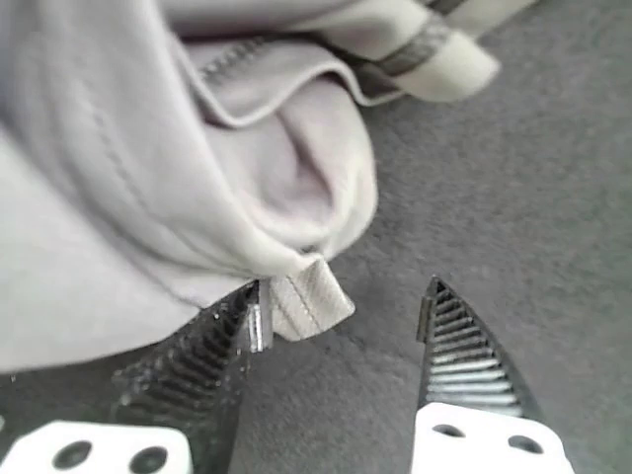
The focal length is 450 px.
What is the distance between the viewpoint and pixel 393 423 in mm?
139

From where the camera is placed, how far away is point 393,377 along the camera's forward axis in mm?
132

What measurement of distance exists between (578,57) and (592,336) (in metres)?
0.076

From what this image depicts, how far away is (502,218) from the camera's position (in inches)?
4.80

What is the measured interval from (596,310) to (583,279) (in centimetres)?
1.0

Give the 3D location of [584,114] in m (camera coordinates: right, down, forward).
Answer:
(0.071, -0.030, 0.114)

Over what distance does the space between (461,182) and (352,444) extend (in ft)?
0.283

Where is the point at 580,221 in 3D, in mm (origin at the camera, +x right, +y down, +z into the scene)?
(74, -2, 121)

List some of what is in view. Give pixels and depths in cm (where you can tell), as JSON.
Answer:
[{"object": "grey shirt", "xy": [169, 149]}, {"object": "table", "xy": [532, 168], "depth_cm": 11.9}]

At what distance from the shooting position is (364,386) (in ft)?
0.437

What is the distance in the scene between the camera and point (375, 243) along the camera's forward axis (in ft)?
0.404

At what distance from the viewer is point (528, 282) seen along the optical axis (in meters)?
0.126

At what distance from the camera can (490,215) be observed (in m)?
0.122

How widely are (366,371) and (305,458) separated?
35mm

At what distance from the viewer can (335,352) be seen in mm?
130
